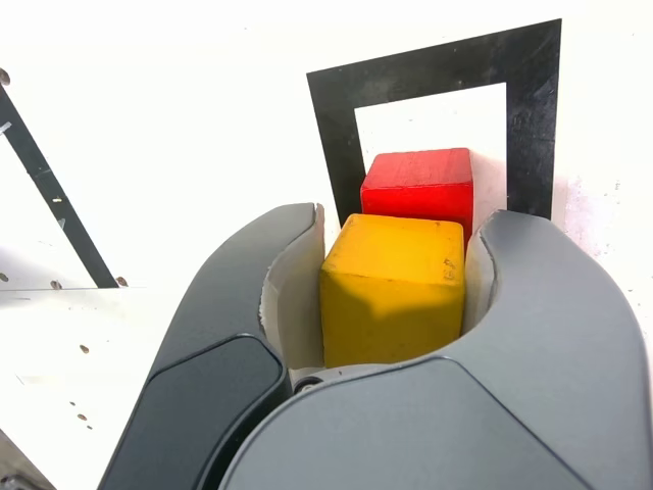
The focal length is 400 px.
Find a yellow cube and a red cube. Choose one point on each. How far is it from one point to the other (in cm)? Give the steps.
Yellow cube: at (393, 271), depth ≈ 11.0 cm
Red cube: at (413, 184), depth ≈ 14.5 cm
Gap in the image plane ≈ 3.2 cm
Depth gap = 14.5 − 11.0 = 3.5 cm
Distance = √(gap in the image plane² + depth gap²) = √(3.2² + 3.5²) = 4.7 cm
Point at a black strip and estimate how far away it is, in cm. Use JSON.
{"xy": [520, 56], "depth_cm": 14.8}
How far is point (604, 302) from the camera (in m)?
0.07
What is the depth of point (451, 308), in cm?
10.4
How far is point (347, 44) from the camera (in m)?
0.16
